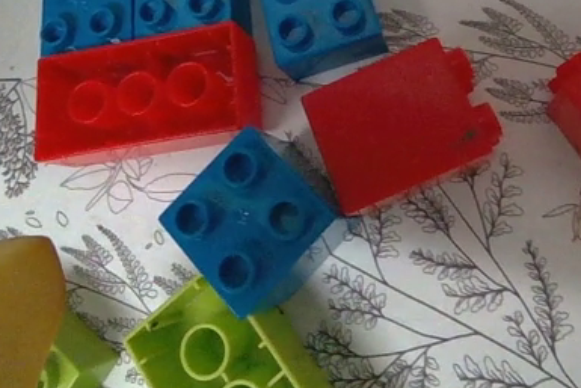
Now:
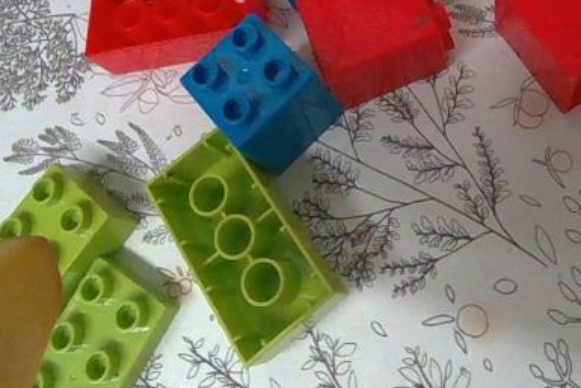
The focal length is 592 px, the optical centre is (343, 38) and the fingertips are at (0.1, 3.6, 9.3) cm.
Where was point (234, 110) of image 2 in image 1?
[234, 272]
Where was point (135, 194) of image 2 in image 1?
[112, 318]
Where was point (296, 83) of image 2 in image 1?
[311, 235]
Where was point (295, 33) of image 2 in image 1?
[295, 115]
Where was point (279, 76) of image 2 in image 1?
[291, 227]
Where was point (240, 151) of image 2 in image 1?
[245, 317]
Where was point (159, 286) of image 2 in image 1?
out of view
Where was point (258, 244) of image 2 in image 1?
out of view
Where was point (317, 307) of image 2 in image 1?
out of view
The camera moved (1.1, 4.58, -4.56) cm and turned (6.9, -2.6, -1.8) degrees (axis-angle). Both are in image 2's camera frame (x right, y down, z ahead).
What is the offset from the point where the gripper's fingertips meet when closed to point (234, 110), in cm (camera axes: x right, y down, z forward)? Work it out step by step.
In image 1: (234, 272)
Lens distortion: small
Corrected for the turn = (234, 272) rotated by (-6.9, 2.6, 1.8) degrees = (247, 353)
Shift in y = 353 - 110 = 243 px
Pixels from centre = 353 - 38 = 315 px
Depth = (focal length * move down - pixels from centre * move ahead) / shift = (592 * 4.58 - 315 * (-4.56)) / 243 = (2711.36 - (-1436.4)) / 243 = 4147.76 / 243 = 17.1 cm
Right of the camera = (x - centre x) * depth / focal length = (234 - 343) * 17.1 / 592 = -3.1 cm
Down from the camera = (y - centre y) * depth / focal length = (110 - 38) * 17.1 / 592 = 2.1 cm
From the fingertips = (right, down, depth) - fingertips = (-3.1, 2.1, 17.1) - (0.1, 3.6, 9.3) = (-3.2, -1.5, 7.8) cm
Would the fingertips close on that exact spot? no
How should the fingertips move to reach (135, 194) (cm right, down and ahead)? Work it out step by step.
In image 1: (112, 318)
Lens distortion: small
Corrected for the turn = (112, 318) rotated by (-6.9, 2.6, 1.8) degrees = (118, 397)
Shift in y = 397 - 194 = 203 px
Pixels from centre = 397 - 38 = 359 px
Depth = (focal length * move down - pixels from centre * move ahead) / shift = (592 * 4.58 - 359 * (-4.56)) / 203 = (2711.36 - (-1637.04)) / 203 = 4348.4 / 203 = 21.4 cm
Right of the camera = (x - centre x) * depth / focal length = (135 - 343) * 21.4 / 592 = -7.5 cm
Down from the camera = (y - centre y) * depth / focal length = (194 - 38) * 21.4 / 592 = 5.6 cm
From the fingertips = (right, down, depth) - fingertips = (-7.5, 5.6, 21.4) - (0.1, 3.6, 9.3) = (-7.6, 2.0, 12.1) cm
Would the fingertips close on that exact spot? no
